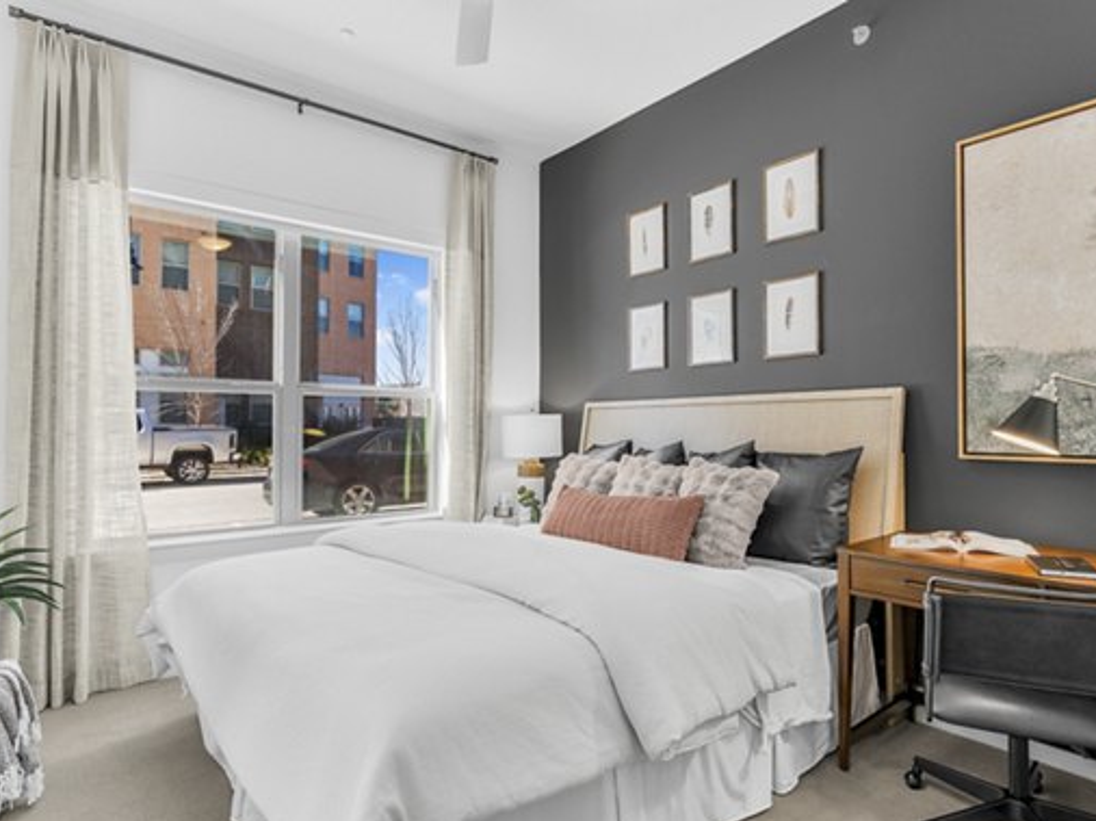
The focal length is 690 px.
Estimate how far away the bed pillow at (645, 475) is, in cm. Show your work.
Endpoints: (614, 474), (681, 479)
True size ~ 29.2 cm
Apparent size = sqrt((681 - 614)**2 + (479 - 474)**2) = 67 px
Depth = focal length * true size / apparent size = 690 * 29.2 / 67 = 300.7 cm
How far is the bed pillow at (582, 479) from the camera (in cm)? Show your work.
Endpoints: (544, 512), (618, 462)
True size ~ 42.9 cm
Apparent size = sqrt((618 - 544)**2 + (512 - 462)**2) = 89 px
Depth = focal length * true size / apparent size = 690 * 42.9 / 89 = 332.6 cm
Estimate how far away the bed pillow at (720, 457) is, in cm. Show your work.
Endpoints: (689, 460), (755, 447)
True size ~ 30.6 cm
Apparent size = sqrt((755 - 689)**2 + (460 - 447)**2) = 67 px
Depth = focal length * true size / apparent size = 690 * 30.6 / 67 = 315.1 cm
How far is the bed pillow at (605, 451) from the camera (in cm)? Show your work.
Endpoints: (584, 455), (633, 447)
True size ~ 27.0 cm
Apparent size = sqrt((633 - 584)**2 + (455 - 447)**2) = 50 px
Depth = focal length * true size / apparent size = 690 * 27.0 / 50 = 372.6 cm
